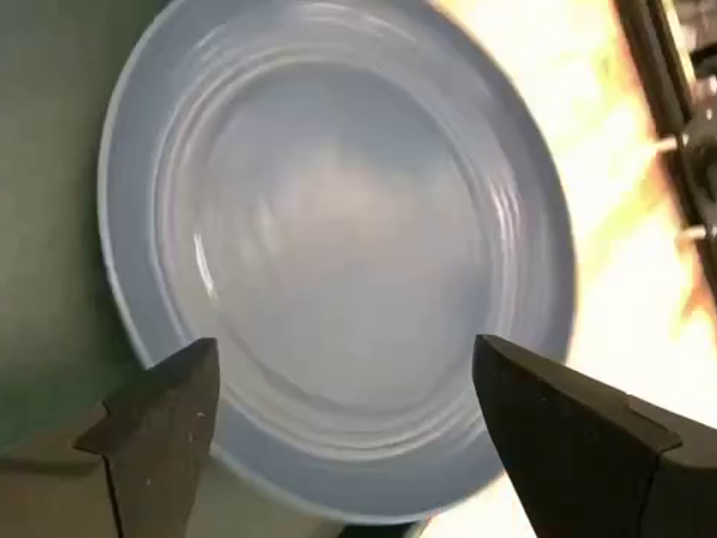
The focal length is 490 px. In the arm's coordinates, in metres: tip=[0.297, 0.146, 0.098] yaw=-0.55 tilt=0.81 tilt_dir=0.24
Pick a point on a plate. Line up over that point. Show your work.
Plate: pixel (335, 247)
Where the gripper would land: (173, 364)
Error right in the picture ~ 0.082 m
Error up in the picture ~ 0.060 m
Picture right, in the arm's axes = (cos(yaw), sin(yaw)) = (cos(-0.55), sin(-0.55)) = (0.853, -0.523)
Picture up, in the arm's axes = (-sin(yaw), cos(yaw)) = (0.523, 0.853)
Move = error right * picture right + error up * picture up = 0.082 * (0.853, -0.523) + 0.060 * (0.523, 0.853) = (0.101, 0.008) m
Target = tip + move = (0.297, 0.146) + (0.101, 0.008) = (0.398, 0.154) m
Length of the move = sqrt(0.101**2 + 0.008**2) = 0.101 m
Already lined up (within 0.02 m)? 0.101 >= 0.02, so no
